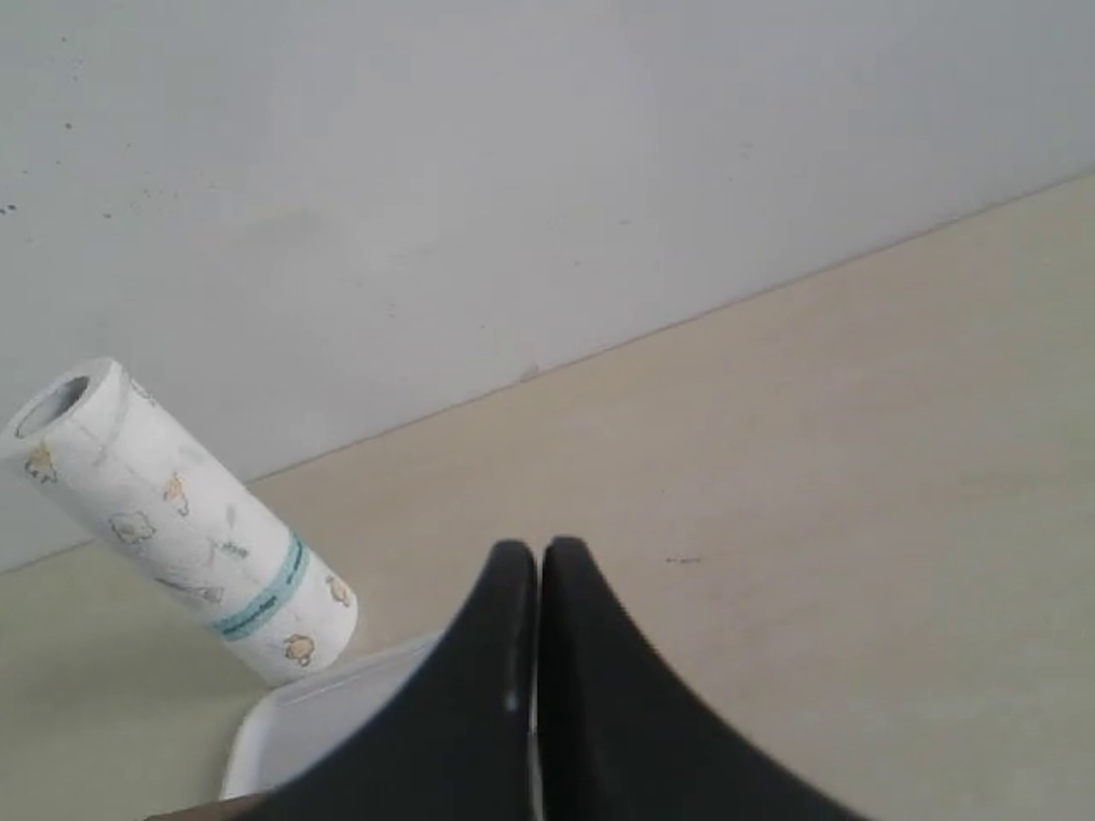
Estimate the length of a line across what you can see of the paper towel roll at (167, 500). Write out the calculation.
Actual span ≈ 25.5 cm
Edges: (39, 394), (343, 647)
Span in the image = √((343 − 39)² + (647 − 394)²) = 396 px
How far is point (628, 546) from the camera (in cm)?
54.0
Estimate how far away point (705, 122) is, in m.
0.581
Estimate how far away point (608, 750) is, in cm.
6.9
